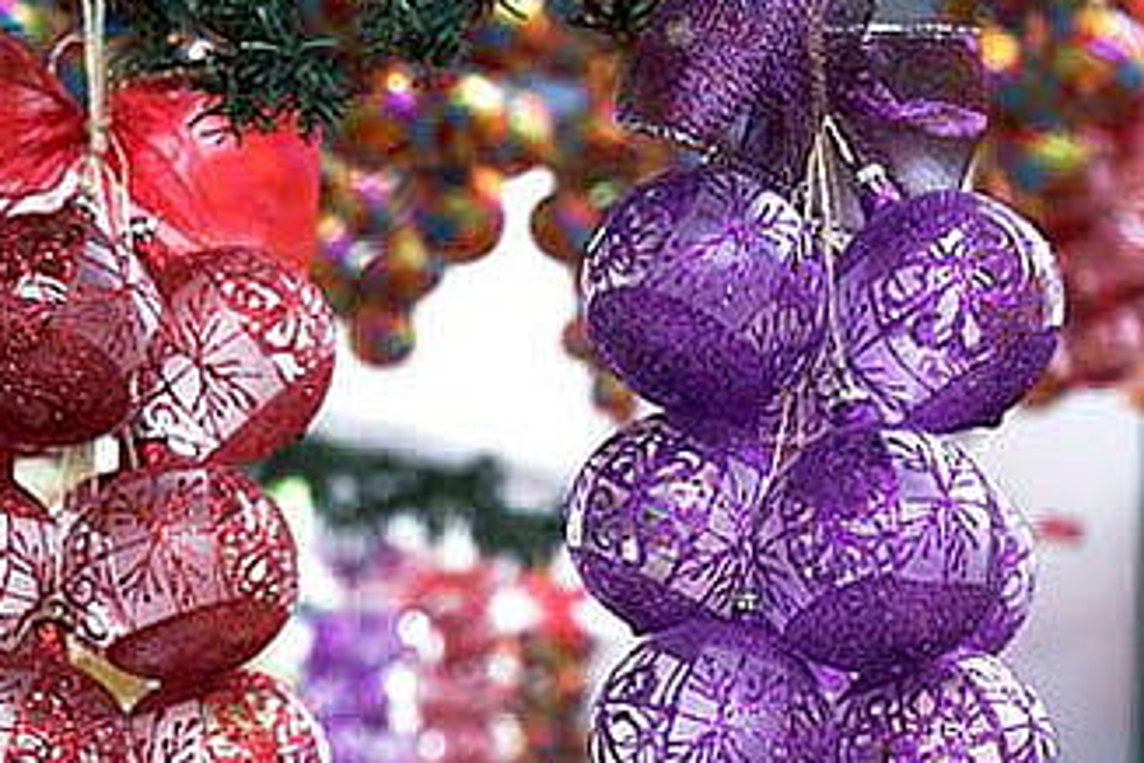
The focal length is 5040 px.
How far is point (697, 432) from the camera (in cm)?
116.3
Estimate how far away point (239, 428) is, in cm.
126.6
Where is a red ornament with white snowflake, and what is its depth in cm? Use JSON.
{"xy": [33, 334], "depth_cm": 120.6}
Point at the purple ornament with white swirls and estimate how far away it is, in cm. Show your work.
Location: (704, 292)
Edge pixels: (669, 176), (743, 425)
Size in the image = √((743 − 669)² + (425 − 176)²) = 260 px
Physical size ≈ 5.9 cm
Distance = focal length × physical size ÷ size in the image = 5040 × 5.9 ÷ 260 = 114.4 cm
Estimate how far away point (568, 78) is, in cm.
172.6
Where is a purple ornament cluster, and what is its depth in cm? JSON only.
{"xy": [813, 572], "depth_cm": 112.7}
